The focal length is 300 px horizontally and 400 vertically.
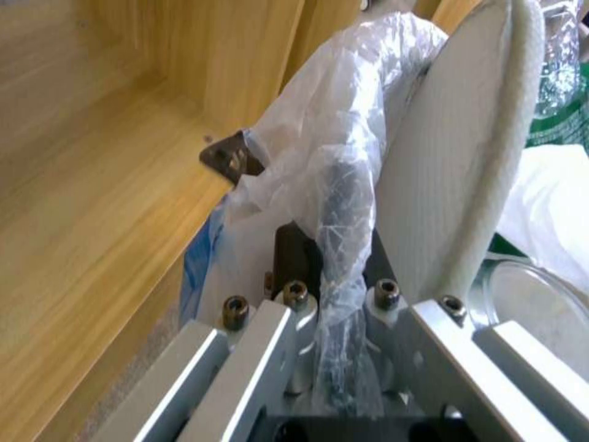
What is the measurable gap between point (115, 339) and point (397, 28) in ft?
1.081

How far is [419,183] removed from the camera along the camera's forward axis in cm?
13.0

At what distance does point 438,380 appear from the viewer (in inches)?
2.97

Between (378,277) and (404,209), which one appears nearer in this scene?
(378,277)

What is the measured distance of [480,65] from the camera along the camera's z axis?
0.118m

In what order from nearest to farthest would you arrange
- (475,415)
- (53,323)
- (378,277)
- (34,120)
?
(475,415), (378,277), (53,323), (34,120)

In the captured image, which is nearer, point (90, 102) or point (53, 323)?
point (53, 323)

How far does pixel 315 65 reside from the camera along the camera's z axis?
0.148 meters

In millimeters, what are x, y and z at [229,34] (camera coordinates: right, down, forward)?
(-88, -197, 412)

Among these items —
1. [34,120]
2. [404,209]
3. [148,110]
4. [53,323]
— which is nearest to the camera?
[404,209]

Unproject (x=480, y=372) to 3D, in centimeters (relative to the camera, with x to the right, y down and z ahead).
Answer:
(4.1, 2.5, 6.6)

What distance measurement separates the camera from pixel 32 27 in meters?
0.451

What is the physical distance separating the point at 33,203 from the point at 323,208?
14.96 inches

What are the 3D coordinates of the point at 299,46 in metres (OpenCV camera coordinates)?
(0.009, -0.209, 0.468)

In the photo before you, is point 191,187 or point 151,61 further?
point 151,61

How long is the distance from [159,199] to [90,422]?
209 millimetres

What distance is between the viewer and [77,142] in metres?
0.391

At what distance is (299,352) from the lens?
95 millimetres

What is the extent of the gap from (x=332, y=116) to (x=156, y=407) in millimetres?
98

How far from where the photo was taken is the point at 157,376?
0.236 ft

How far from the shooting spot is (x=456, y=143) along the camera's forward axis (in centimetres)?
12.0

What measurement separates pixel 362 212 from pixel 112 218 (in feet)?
1.153

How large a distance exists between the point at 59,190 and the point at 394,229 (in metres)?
0.393
